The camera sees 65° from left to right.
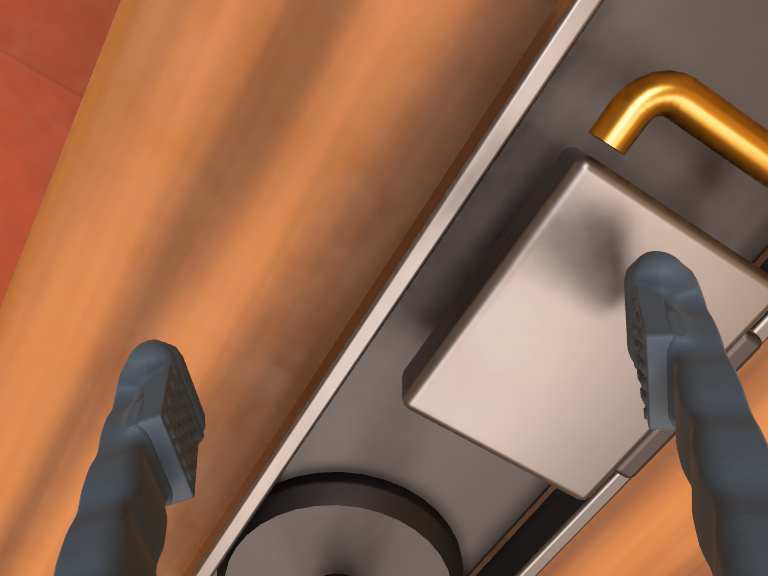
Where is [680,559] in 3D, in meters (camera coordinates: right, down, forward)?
(0.143, 0.131, 0.292)

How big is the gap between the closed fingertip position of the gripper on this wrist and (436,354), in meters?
0.03

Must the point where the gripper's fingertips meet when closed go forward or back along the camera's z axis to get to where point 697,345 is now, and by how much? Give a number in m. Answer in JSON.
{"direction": "back", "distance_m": 0.049}

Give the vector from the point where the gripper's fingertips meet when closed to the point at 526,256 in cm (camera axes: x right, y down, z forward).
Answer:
(3.7, -2.6, 0.5)

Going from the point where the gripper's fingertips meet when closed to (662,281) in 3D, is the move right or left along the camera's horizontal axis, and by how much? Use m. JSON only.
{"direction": "right", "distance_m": 0.063}

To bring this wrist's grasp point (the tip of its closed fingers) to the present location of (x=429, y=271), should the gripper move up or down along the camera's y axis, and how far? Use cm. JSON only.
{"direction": "up", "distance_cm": 2.3}

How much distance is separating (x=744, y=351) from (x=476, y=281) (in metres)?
0.09

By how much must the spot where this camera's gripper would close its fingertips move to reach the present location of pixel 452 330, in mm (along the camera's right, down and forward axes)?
(17, -3, 18)

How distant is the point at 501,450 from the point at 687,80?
0.13 metres

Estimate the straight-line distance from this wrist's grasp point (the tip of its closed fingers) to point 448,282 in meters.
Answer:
0.06

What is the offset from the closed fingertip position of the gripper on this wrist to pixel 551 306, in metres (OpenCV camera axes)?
(0.047, -0.011, 0.011)

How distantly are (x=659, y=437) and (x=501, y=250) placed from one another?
0.281 feet

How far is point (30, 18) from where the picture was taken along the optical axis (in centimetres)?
103.9

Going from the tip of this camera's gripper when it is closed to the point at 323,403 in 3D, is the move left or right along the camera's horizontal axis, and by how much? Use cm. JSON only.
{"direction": "left", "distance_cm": 2.8}

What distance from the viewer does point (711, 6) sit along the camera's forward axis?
0.629 ft

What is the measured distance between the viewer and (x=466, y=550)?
0.28 m

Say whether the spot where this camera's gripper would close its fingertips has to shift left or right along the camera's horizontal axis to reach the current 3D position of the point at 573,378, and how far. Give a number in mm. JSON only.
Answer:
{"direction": "right", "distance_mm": 56}

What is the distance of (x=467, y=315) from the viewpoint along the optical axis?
191mm

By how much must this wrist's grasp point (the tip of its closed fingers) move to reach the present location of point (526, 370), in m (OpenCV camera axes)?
(0.041, 0.010, 0.020)

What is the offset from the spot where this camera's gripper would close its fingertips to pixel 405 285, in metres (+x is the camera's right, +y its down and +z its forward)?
(0.002, -0.017, 0.032)
